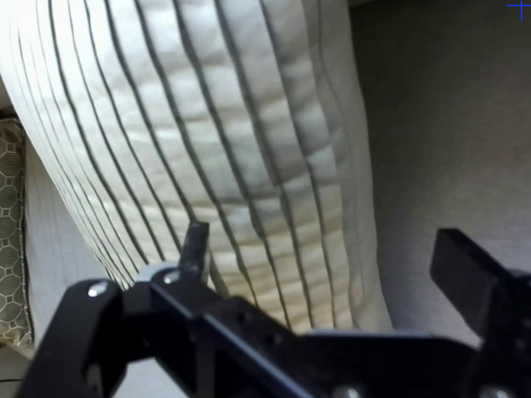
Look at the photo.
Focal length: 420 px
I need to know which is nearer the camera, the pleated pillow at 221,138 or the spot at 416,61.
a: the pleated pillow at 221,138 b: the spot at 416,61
a
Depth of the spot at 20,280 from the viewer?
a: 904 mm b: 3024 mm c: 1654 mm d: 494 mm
a
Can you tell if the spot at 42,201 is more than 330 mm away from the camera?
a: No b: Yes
b
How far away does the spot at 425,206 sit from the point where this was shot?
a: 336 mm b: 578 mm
a
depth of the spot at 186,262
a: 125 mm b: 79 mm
a
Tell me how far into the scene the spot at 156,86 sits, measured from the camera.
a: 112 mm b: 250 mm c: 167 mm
c
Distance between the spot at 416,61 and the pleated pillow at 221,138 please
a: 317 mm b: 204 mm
b
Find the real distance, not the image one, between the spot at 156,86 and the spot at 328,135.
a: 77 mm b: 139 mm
a
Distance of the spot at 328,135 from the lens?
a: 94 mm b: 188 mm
b
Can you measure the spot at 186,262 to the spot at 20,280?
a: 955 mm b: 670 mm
a
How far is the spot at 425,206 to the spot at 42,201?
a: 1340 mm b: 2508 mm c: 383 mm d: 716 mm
d
